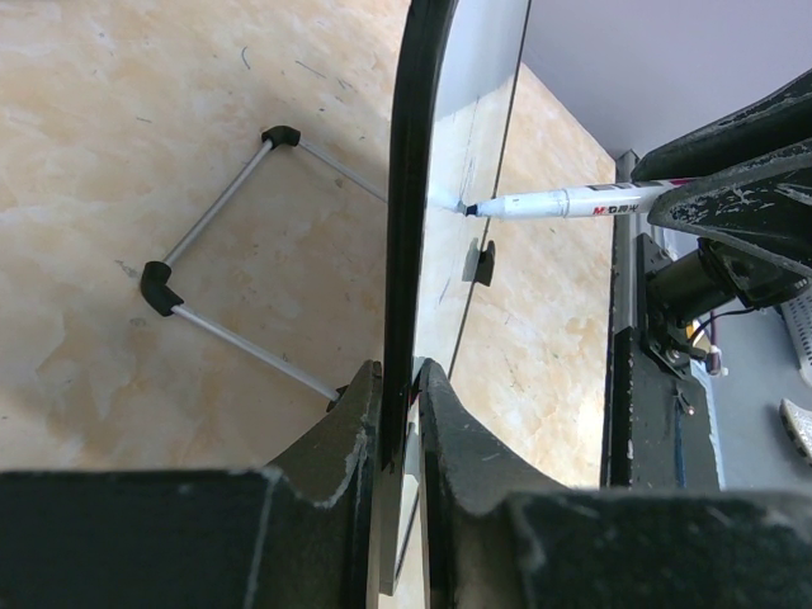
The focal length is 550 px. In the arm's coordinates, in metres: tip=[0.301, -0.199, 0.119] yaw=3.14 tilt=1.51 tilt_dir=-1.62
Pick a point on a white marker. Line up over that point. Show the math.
White marker: pixel (607, 199)
Going straight down, the gripper lands at: (254, 484)
Error right in the picture ≈ 0.049 m
Error up in the picture ≈ 0.057 m
Picture right, in the arm's axes = (cos(yaw), sin(yaw)) = (cos(3.14), sin(3.14)) = (-1.000, 0.002)
Picture up, in the arm's axes = (-sin(yaw), cos(yaw)) = (-0.002, -1.000)
Move = error right * picture right + error up * picture up = 0.049 * (-1.000, 0.002) + 0.057 * (-0.002, -1.000) = (-0.049, -0.057) m
New position = tip + move = (0.301, -0.199) + (-0.049, -0.057) = (0.252, -0.256) m
Length of the move = sqrt((-0.049)^2 + (-0.057)^2) = 0.075 m
Lined up to begin with (within 0.02 m)? 0.075 >= 0.02, so no
